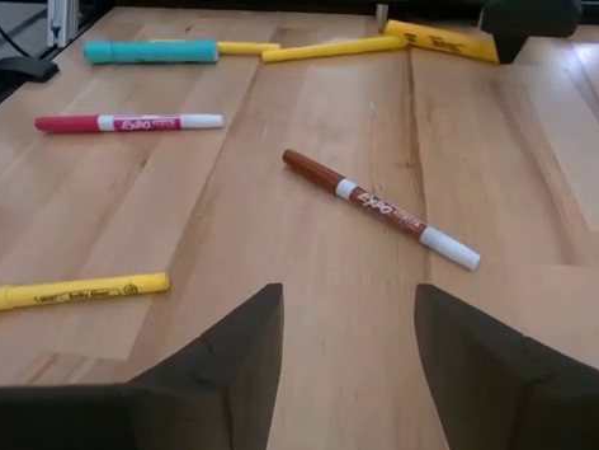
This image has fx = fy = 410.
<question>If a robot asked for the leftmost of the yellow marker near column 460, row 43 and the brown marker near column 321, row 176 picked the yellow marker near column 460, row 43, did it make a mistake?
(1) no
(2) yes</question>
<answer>(2) yes</answer>
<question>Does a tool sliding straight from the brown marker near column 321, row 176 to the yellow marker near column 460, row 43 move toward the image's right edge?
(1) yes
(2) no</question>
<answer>(1) yes</answer>
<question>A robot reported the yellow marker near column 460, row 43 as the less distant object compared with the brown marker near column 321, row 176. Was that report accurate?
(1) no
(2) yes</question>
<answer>(1) no</answer>
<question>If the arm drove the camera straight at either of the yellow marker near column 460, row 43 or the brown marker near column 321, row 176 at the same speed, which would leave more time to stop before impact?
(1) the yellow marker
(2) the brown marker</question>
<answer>(1) the yellow marker</answer>
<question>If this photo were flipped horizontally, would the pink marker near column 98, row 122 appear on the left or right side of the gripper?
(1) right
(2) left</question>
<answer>(1) right</answer>
